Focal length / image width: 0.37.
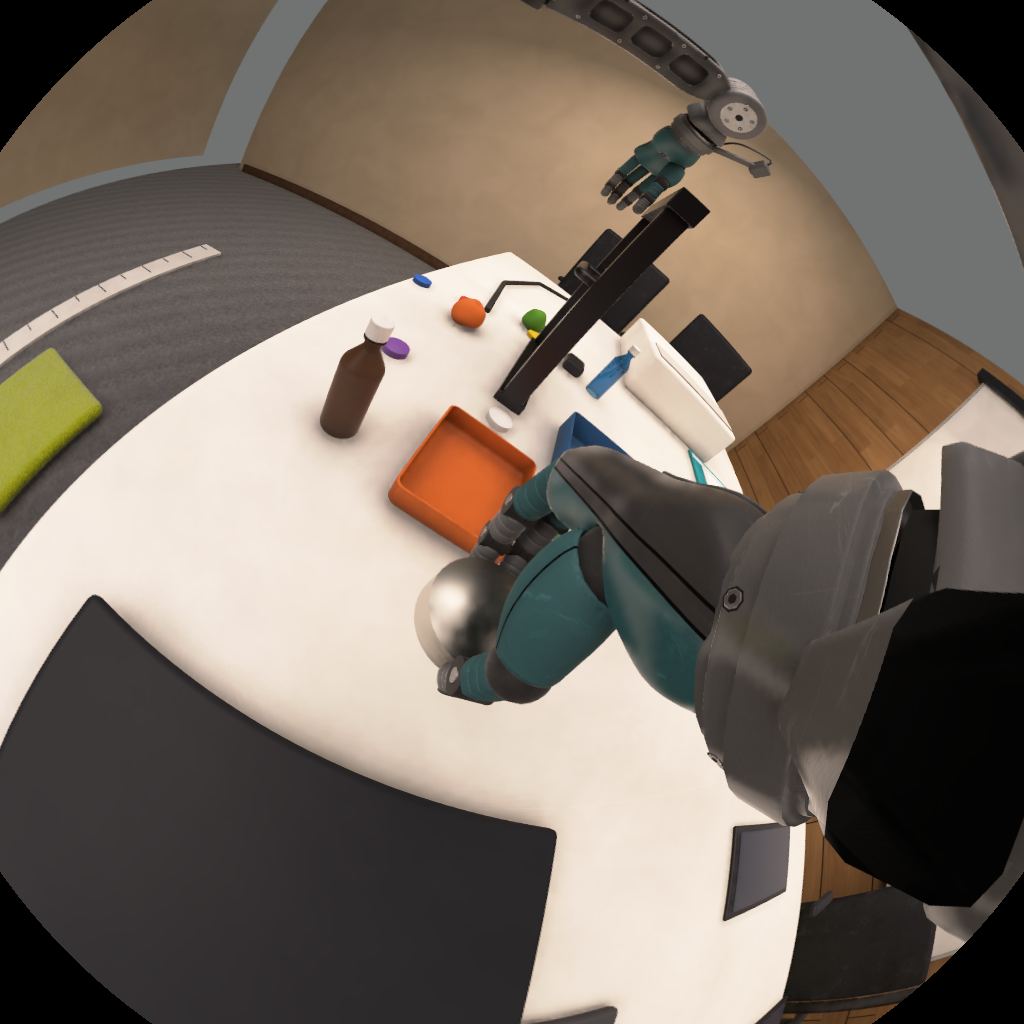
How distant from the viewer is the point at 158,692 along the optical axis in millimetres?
128

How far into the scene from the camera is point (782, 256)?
1.925 m

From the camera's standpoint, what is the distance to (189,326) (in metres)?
1.034

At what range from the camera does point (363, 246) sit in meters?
2.243

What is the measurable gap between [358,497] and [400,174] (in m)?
3.378

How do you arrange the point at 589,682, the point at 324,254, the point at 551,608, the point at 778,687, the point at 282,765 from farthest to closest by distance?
the point at 324,254 → the point at 589,682 → the point at 282,765 → the point at 551,608 → the point at 778,687

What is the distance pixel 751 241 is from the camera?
6.379 feet

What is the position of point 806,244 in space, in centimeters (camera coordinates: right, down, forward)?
(231.1, -209.9, 177.3)

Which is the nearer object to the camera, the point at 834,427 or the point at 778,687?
the point at 778,687

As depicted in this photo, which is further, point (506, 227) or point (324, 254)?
point (506, 227)

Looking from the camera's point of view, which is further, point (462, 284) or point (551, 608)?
point (462, 284)

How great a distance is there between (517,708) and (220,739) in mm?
239

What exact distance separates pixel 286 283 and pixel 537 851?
2.345 meters

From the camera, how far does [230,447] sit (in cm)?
26.6

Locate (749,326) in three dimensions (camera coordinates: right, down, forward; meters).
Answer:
(1.949, -1.522, 2.408)

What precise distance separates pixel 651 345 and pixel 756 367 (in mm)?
2452

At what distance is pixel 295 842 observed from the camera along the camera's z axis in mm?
128

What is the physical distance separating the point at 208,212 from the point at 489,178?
213.1cm

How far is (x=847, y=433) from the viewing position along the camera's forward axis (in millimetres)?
1982

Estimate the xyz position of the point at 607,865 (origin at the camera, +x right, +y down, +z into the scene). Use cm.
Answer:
(9.3, 34.3, 24.3)

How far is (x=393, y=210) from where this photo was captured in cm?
235.5

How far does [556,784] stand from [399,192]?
362.6 cm

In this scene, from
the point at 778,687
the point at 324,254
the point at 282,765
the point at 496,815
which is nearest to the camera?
the point at 778,687
